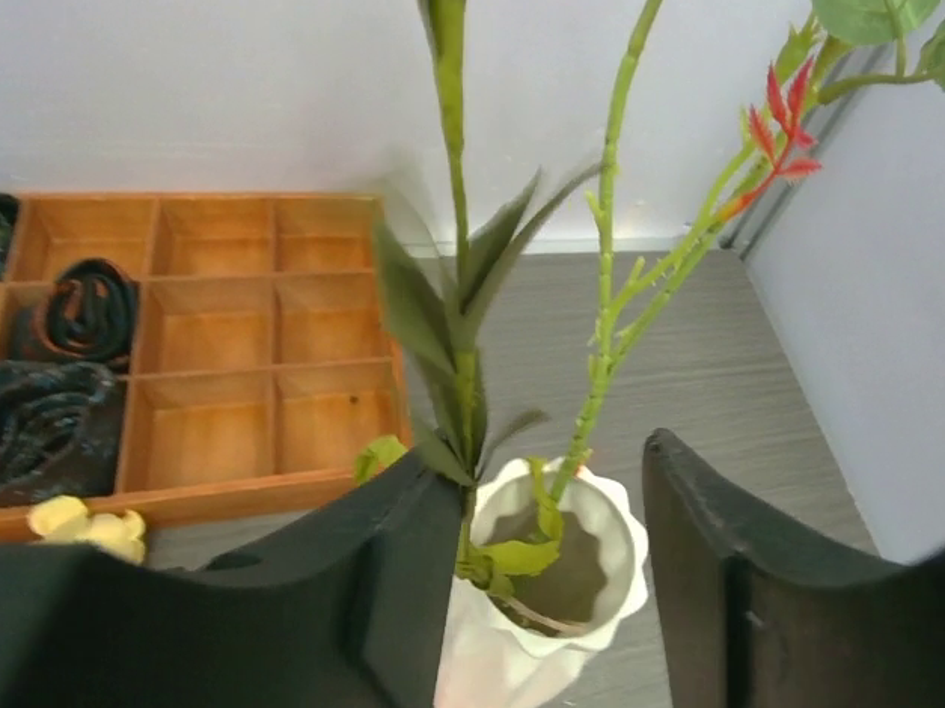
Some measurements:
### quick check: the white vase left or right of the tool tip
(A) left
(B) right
A

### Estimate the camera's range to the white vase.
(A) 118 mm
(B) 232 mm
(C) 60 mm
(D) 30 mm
B

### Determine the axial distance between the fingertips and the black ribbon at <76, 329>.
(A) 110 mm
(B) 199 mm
B

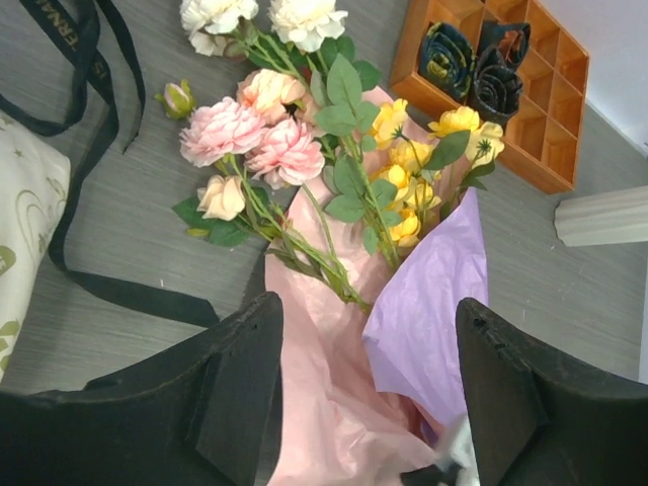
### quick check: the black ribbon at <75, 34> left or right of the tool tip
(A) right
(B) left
B

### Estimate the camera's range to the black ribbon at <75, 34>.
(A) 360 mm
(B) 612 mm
A

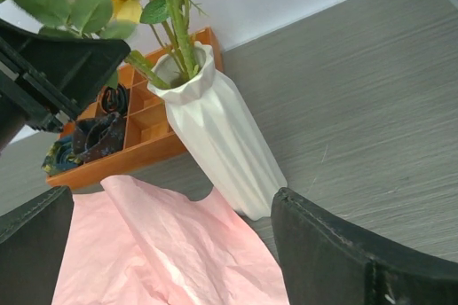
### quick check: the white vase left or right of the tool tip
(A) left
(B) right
B

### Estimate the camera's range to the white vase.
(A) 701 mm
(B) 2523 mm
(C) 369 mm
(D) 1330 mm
C

